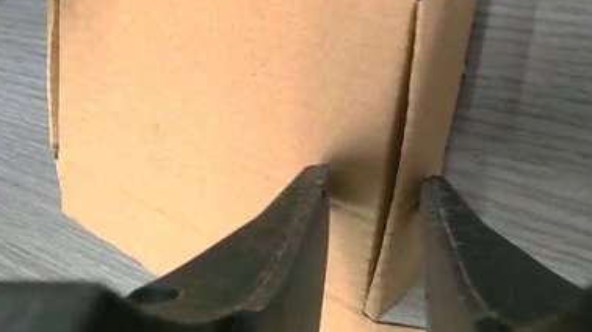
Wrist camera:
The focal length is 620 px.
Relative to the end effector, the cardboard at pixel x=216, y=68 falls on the left.
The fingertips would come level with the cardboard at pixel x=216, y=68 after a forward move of 2.9 centimetres.
